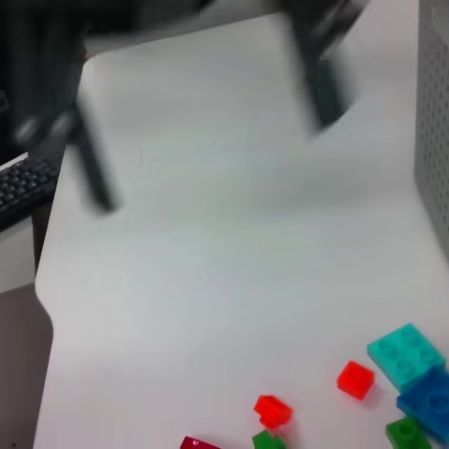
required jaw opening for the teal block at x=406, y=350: 32mm
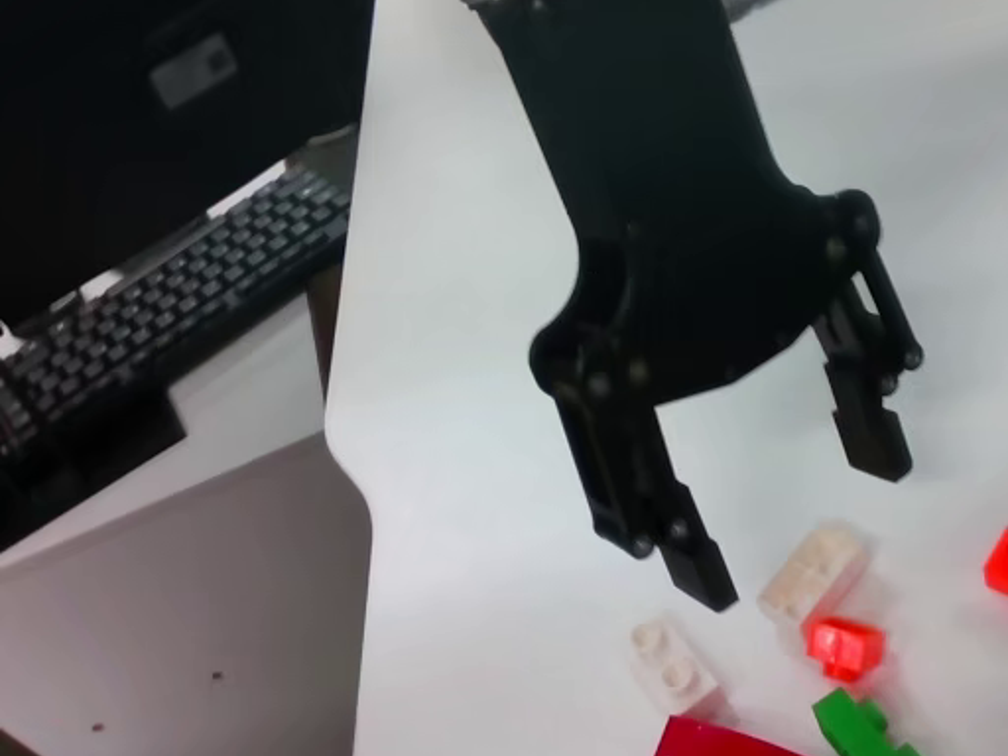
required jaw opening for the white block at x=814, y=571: 17mm
